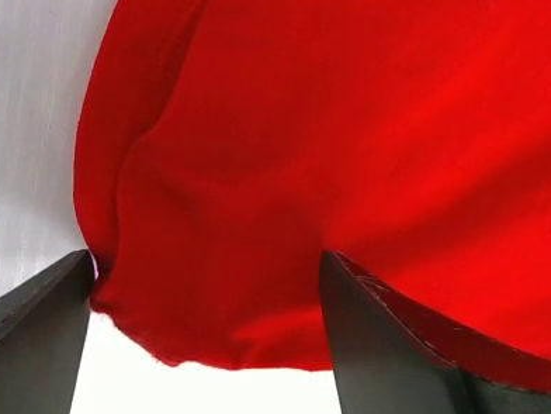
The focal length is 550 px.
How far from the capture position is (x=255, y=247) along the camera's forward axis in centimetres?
15.9

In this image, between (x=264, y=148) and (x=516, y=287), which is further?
(x=516, y=287)

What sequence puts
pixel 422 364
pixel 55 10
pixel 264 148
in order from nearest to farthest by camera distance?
pixel 422 364
pixel 55 10
pixel 264 148

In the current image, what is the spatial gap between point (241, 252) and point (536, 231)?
0.292 feet

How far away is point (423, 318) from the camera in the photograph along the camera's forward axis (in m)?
0.100

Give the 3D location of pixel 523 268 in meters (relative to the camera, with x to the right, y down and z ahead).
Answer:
(0.076, 0.019, 0.179)

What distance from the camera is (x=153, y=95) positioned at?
0.449 ft

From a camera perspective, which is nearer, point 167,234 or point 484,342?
point 484,342

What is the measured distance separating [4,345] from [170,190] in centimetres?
7.1

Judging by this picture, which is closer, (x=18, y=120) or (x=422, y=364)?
(x=422, y=364)

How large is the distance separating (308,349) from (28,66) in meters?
0.116

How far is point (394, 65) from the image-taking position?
0.145 meters

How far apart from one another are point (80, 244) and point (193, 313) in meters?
0.038

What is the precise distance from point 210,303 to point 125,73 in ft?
0.228

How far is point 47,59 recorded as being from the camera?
129mm

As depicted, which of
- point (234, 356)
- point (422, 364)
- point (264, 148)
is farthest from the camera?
point (234, 356)

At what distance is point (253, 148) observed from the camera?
5.79 inches

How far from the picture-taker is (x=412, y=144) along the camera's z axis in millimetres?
156

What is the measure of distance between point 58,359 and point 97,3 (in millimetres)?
82

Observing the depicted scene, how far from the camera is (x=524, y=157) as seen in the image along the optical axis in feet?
0.537

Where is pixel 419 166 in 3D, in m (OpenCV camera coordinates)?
(0.040, -0.011, 0.159)

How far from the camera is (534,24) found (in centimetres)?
14.8

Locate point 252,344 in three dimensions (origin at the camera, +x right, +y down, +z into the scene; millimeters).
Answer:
(-7, 42, 168)
